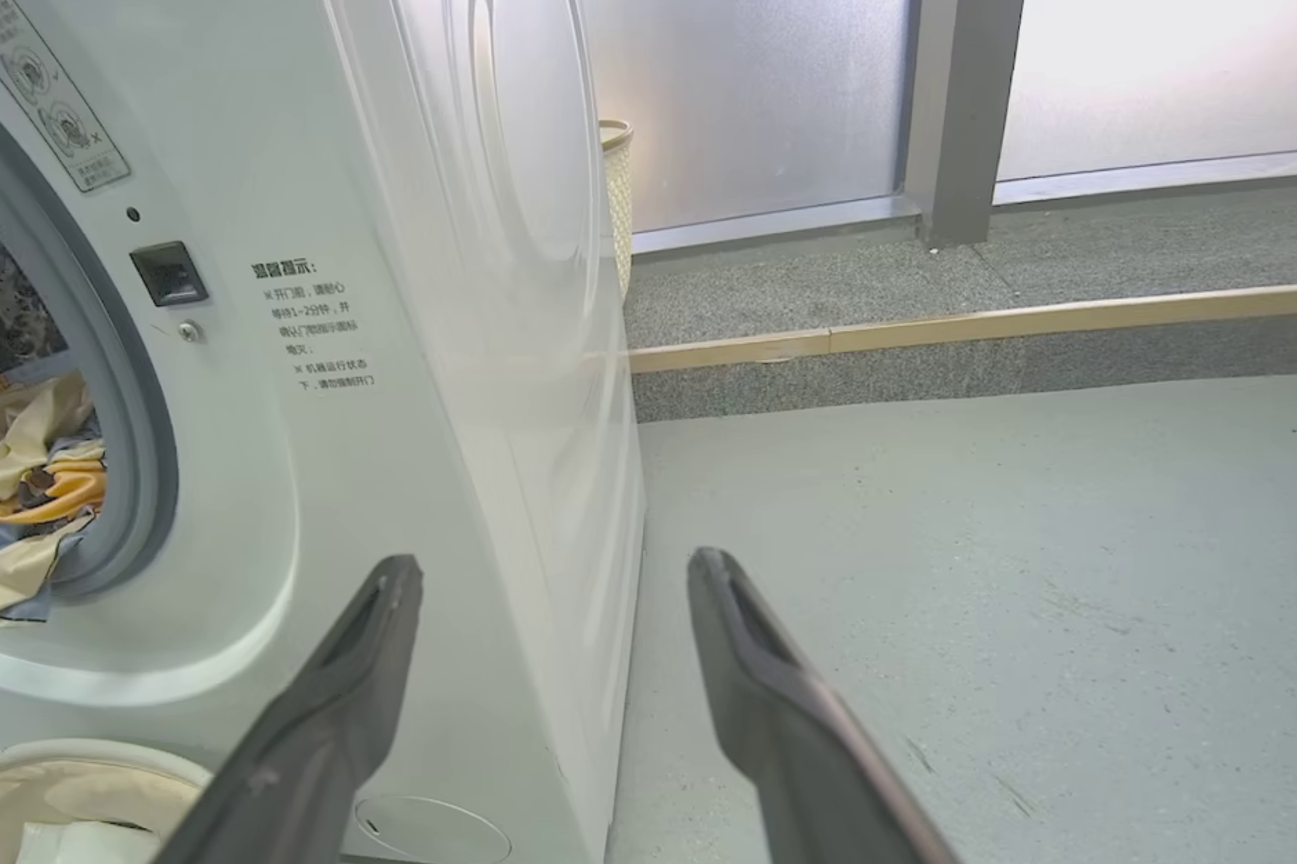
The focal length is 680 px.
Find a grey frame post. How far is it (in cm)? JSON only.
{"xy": [959, 191], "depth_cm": 93.1}
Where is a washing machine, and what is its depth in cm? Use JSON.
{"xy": [229, 191], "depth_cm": 20.5}
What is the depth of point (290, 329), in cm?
22.9
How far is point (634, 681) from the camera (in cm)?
62.7
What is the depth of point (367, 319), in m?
0.223
